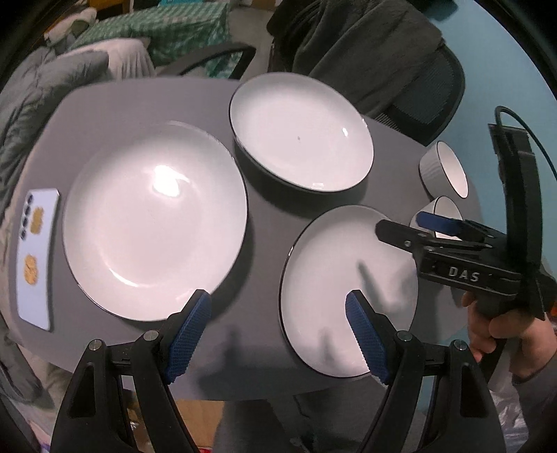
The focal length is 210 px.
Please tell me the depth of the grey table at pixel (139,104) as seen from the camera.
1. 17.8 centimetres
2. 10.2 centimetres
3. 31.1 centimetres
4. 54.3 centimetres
1
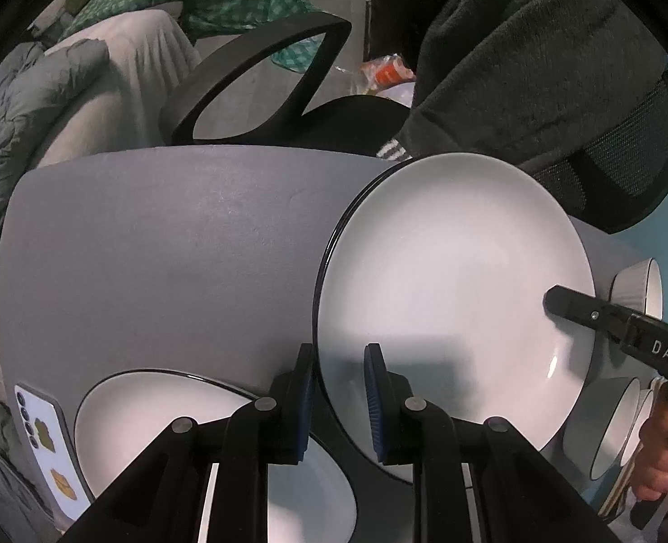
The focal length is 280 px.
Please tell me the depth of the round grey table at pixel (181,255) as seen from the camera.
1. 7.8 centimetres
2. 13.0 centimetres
2
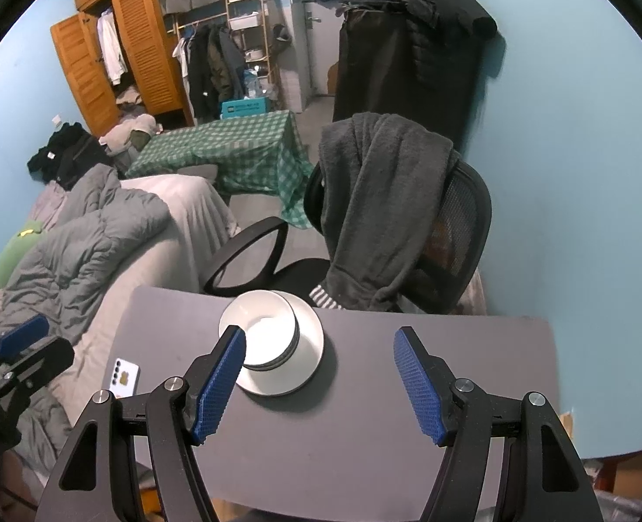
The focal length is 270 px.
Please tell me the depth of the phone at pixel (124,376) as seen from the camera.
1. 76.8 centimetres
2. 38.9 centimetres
2
